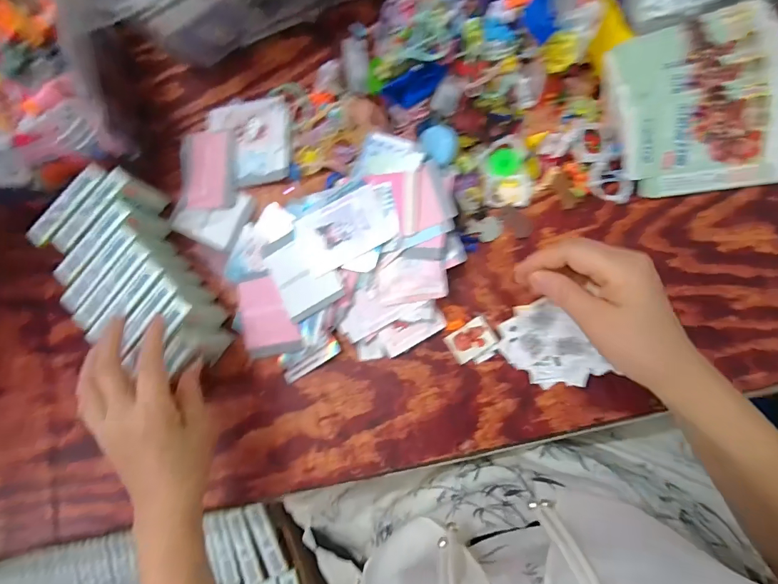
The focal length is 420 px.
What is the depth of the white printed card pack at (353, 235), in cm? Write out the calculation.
Endpoints: (302, 249), (393, 201)
True size: about 10.2 cm
Apparent size = sqrt((393 - 302)^2 + (249 - 201)^2) = 103 px
Distance = focal length * true size / apparent size = 420 * 10.2 / 103 = 41.6 cm
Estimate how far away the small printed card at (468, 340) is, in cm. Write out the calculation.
Endpoints: (454, 357), (494, 331)
True size: about 4.6 cm
Apparent size = sqrt((494 - 454)^2 + (357 - 331)^2) = 48 px
Distance = focal length * true size / apparent size = 420 * 4.6 / 48 = 40.2 cm
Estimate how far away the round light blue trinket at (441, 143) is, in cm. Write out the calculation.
Endpoints: (441, 124), (441, 166)
True size: about 4.2 cm
Apparent size = 166 - 124 = 42 px
Distance = focal length * true size / apparent size = 420 * 4.2 / 42 = 42.0 cm
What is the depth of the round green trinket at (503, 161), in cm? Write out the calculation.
Endpoints: (487, 161), (523, 161)
True size: about 3.5 cm
Apparent size = 523 - 487 = 36 px
Distance = focal length * true size / apparent size = 420 * 3.5 / 36 = 40.8 cm
